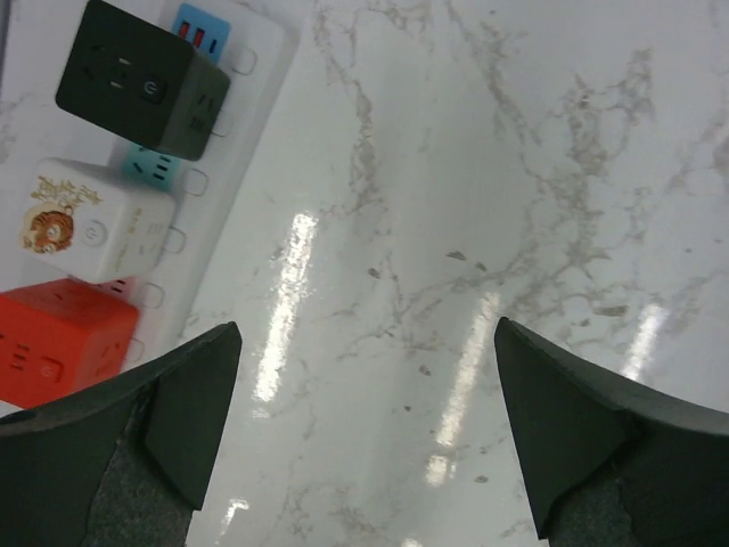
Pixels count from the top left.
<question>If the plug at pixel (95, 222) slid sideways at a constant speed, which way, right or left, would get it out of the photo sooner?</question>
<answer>Left</answer>
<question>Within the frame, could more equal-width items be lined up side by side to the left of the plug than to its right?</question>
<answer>No</answer>
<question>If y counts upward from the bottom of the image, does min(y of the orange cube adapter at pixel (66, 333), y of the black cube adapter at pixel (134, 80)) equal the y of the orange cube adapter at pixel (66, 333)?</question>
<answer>Yes</answer>
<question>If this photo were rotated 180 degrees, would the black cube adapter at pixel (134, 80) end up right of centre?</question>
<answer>Yes</answer>
